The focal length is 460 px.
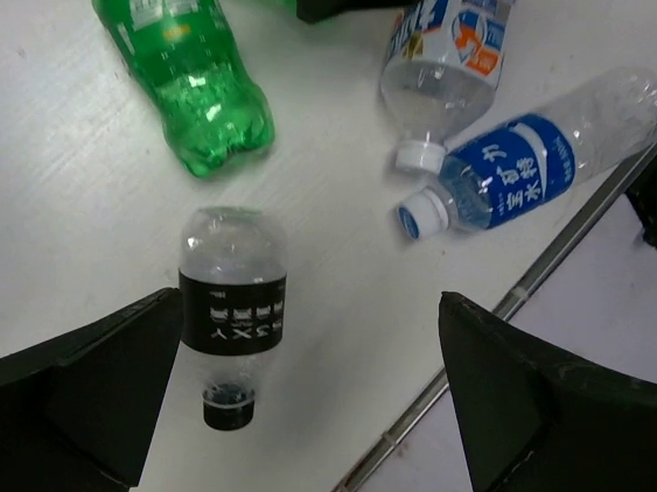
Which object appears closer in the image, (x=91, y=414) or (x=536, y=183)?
(x=91, y=414)

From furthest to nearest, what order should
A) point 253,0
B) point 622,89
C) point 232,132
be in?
point 622,89
point 253,0
point 232,132

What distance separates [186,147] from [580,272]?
0.333 meters

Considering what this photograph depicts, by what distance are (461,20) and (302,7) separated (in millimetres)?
95

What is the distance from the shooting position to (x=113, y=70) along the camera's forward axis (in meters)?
0.270

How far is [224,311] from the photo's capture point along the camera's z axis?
0.245 metres

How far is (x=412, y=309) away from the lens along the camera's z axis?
350 millimetres

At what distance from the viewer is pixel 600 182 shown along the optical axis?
391 millimetres

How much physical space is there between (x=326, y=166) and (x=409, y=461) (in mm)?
239

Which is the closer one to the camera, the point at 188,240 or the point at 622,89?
the point at 188,240

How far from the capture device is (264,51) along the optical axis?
11.61 inches

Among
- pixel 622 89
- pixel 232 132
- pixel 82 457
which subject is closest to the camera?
pixel 82 457

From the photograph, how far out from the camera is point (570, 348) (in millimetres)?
397

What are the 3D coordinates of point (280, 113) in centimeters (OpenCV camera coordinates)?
(-3.2, -8.7, 30.3)

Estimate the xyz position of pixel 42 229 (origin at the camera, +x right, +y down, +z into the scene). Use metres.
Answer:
(-0.170, -0.010, 0.268)

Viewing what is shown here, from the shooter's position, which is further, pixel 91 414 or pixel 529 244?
pixel 529 244

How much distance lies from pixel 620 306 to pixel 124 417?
1.420ft

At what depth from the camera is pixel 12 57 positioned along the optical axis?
25.4 centimetres

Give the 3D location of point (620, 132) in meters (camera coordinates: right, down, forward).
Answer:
(0.207, -0.081, 0.324)

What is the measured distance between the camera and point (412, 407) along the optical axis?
0.360 meters

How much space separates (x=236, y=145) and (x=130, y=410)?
17.4cm

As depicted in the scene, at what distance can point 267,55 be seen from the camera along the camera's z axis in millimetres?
296

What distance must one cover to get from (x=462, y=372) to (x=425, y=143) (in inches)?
7.59
